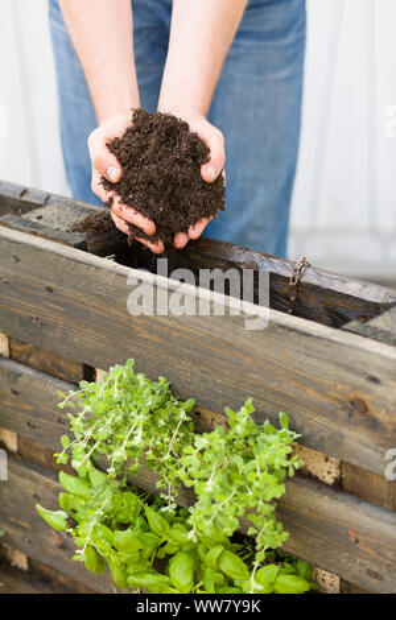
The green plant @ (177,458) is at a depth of 4.1 feet.
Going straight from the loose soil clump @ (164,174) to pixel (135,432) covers 1.0 feet.
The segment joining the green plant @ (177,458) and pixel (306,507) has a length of 0.5 feet.
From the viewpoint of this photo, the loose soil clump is 4.3 feet away.
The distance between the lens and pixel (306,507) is 4.0 feet.
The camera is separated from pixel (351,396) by 3.8 feet.
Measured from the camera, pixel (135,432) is 4.0 feet away.
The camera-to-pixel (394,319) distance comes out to 3.9 feet.
